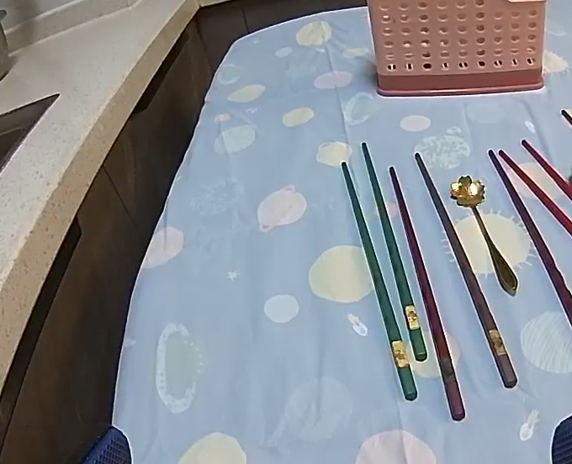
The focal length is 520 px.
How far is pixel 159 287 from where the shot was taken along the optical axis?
1.329 ft

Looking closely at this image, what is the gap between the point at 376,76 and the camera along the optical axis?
1.889ft

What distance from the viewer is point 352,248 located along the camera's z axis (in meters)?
0.39

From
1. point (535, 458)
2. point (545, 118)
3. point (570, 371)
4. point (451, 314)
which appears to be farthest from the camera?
point (545, 118)

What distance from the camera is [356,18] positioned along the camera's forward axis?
2.286 ft

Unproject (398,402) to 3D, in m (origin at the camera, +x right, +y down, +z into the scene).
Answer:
(0.064, 0.098, 0.283)

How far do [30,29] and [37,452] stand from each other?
0.91 meters

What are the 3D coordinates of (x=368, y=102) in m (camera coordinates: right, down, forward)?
(0.086, -0.138, 0.534)

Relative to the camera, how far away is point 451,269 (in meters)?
0.35

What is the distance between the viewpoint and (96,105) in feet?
1.86

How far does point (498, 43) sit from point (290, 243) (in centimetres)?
30.2

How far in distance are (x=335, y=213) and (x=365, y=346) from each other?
133 mm

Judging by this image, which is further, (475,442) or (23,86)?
(23,86)

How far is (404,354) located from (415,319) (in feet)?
0.09

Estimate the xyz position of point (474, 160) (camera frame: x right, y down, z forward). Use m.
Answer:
(0.163, -0.065, 0.430)

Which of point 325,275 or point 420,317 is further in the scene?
point 325,275

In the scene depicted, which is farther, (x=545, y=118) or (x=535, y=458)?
(x=545, y=118)

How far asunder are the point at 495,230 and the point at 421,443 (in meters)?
0.18

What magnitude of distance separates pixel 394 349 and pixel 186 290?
0.558 feet

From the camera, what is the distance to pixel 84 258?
50.3 centimetres

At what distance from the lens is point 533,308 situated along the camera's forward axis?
0.31 m

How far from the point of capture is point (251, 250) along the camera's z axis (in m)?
0.41

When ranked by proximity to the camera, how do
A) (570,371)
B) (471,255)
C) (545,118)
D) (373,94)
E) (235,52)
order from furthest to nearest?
(235,52), (373,94), (545,118), (471,255), (570,371)
